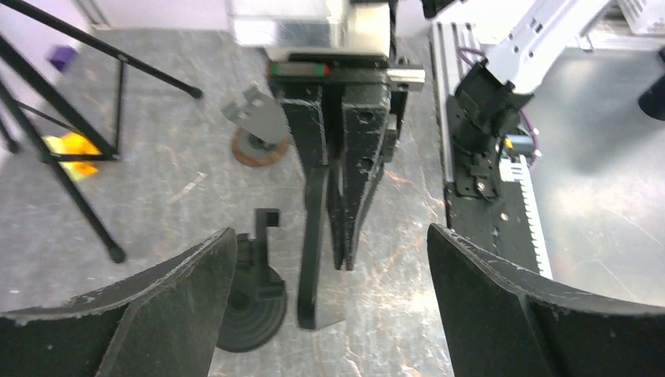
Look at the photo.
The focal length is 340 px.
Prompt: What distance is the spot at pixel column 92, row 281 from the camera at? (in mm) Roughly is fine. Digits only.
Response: 451

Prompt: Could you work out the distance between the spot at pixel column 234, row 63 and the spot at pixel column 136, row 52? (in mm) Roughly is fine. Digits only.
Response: 205

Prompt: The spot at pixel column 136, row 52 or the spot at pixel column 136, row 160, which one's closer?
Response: spot at pixel column 136, row 160

